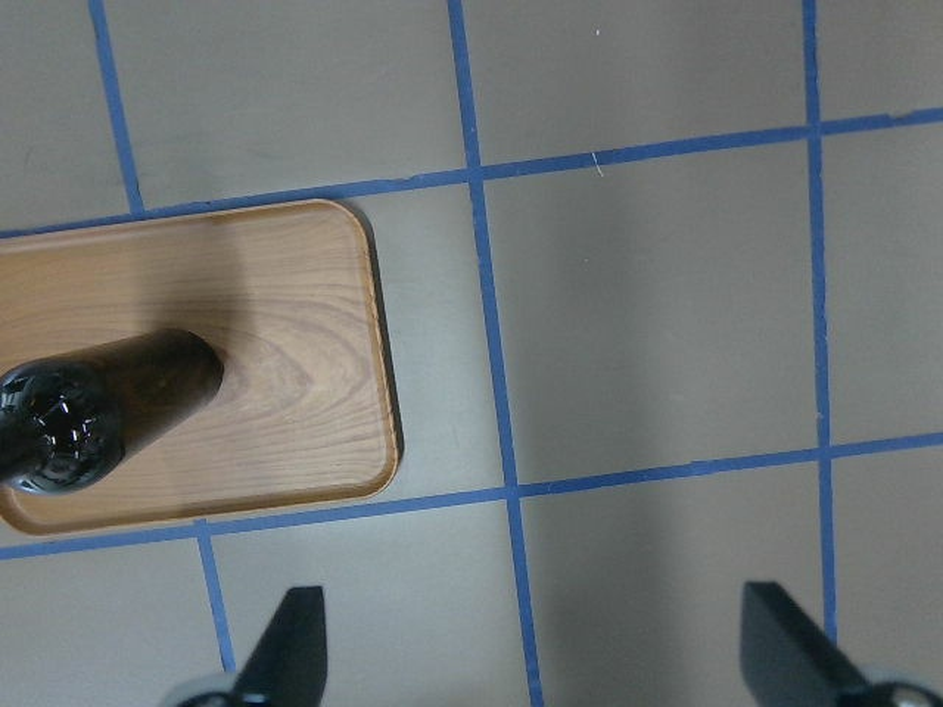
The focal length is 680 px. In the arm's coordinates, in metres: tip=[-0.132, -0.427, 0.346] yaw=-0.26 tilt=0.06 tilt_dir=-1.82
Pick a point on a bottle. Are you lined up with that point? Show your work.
Bottle: pixel (90, 419)
Where the gripper would land: (492, 356)
Offset right in the image ≈ -0.207 m
Offset up in the image ≈ -0.003 m
Image right, in the arm's axes = (cos(yaw), sin(yaw)) = (cos(-0.26), sin(-0.26)) = (0.966, -0.257)
Image up, in the arm's axes = (-sin(yaw), cos(yaw)) = (0.257, 0.966)
Move = offset right × image right + offset up × image up = -0.207 × (0.966, -0.257) + (-0.003) × (0.257, 0.966) = (-0.201, 0.050) m
Target = tip + move = (-0.132, -0.427) + (-0.201, 0.050) = (-0.333, -0.377) m
Distance to move = √((-0.201)² + 0.050²) = 0.207 m
Lined up (within 0.02 m)? 0.207 ≥ 0.02, so no
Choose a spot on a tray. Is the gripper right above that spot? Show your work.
Tray: pixel (293, 295)
Where the gripper would land: (492, 356)
Offset right in the image ≈ -0.144 m
Offset up in the image ≈ 0.047 m
Image right, in the arm's axes = (cos(yaw), sin(yaw)) = (cos(-0.26), sin(-0.26)) = (0.966, -0.257)
Image up, in the arm's axes = (-sin(yaw), cos(yaw)) = (0.257, 0.966)
Move = offset right × image right + offset up × image up = -0.144 × (0.966, -0.257) + 0.047 × (0.257, 0.966) = (-0.127, 0.082) m
Target = tip + move = (-0.132, -0.427) + (-0.127, 0.082) = (-0.259, -0.345) m
Distance to move = √((-0.127)² + 0.082²) = 0.151 m
Lined up (within 0.02 m)? 0.151 ≥ 0.02, so no
